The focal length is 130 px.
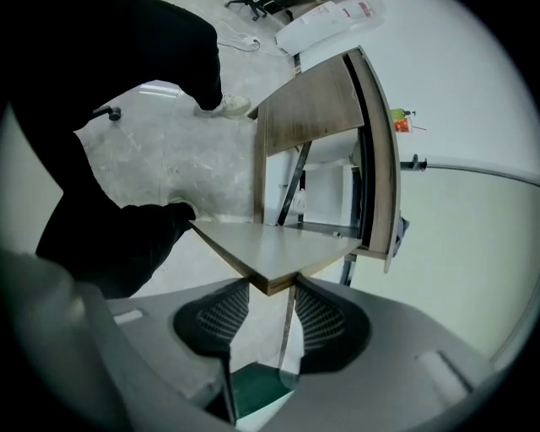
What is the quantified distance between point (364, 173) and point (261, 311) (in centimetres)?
150.7

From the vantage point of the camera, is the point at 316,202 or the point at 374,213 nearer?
the point at 374,213

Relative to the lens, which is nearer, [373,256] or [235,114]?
[373,256]

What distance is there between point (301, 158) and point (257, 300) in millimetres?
1310

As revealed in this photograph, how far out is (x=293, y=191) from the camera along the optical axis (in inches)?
27.05

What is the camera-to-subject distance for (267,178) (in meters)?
0.694

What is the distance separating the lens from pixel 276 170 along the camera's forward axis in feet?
2.362

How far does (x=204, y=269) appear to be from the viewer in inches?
26.45

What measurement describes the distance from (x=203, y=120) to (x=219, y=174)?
349 millimetres

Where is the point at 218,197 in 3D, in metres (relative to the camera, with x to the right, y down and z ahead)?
(-0.313, -0.100, 0.722)

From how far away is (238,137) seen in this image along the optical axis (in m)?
0.753

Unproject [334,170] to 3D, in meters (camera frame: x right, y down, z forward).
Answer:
(0.488, -0.328, 0.880)

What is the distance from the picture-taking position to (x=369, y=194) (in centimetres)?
32.3

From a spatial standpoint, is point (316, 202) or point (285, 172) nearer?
point (285, 172)

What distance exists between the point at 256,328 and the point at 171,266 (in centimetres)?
124.4

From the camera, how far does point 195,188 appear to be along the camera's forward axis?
2.082 ft

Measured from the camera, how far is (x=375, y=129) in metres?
0.273
